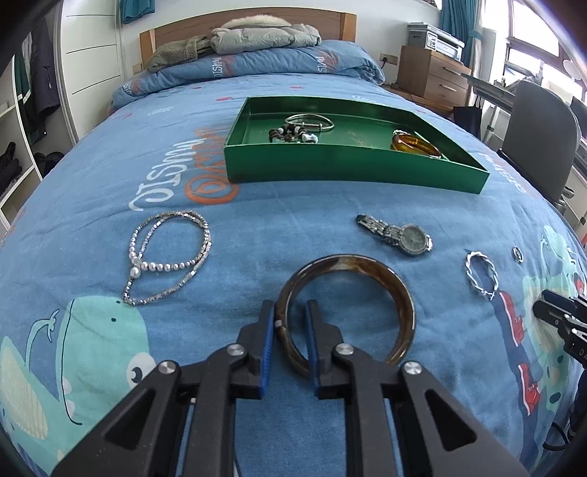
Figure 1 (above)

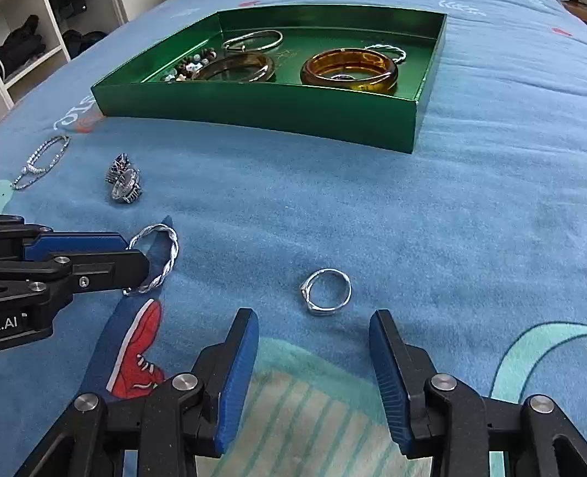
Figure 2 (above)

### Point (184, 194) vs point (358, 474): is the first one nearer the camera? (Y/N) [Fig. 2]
N

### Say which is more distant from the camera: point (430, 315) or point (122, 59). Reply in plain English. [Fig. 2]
My answer is point (122, 59).

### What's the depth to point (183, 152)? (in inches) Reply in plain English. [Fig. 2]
That's 8.4 inches.

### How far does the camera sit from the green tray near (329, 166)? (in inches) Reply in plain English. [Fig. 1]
The green tray near (329, 166) sits about 7.2 inches away.

